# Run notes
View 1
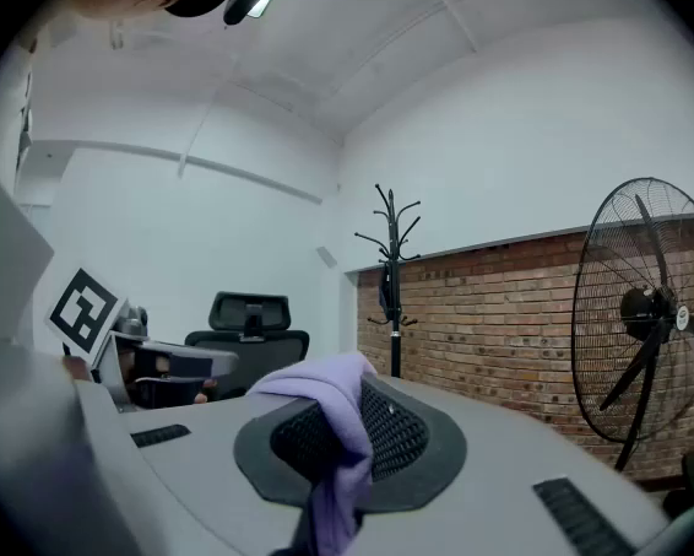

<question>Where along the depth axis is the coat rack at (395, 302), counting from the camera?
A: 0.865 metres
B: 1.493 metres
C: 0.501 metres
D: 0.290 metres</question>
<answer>A</answer>
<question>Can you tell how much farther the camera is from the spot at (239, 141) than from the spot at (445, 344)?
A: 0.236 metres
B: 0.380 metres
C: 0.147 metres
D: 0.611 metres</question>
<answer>A</answer>
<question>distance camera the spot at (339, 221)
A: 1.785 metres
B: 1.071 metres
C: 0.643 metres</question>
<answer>A</answer>
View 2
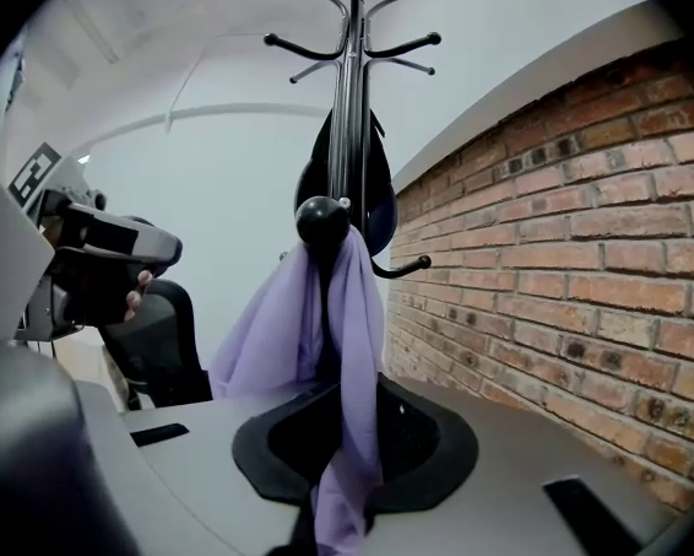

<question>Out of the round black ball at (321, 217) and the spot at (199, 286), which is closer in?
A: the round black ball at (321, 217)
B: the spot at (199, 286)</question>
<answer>A</answer>
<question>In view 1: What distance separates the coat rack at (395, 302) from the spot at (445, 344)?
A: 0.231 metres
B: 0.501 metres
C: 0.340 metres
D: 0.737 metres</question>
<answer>B</answer>
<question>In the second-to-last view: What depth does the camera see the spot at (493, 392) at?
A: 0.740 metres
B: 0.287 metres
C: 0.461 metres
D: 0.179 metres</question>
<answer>A</answer>
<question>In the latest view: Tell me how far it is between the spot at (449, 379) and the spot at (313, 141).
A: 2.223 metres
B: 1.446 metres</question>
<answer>B</answer>
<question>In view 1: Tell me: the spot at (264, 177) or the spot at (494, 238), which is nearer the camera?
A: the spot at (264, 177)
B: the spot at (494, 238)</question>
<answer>B</answer>
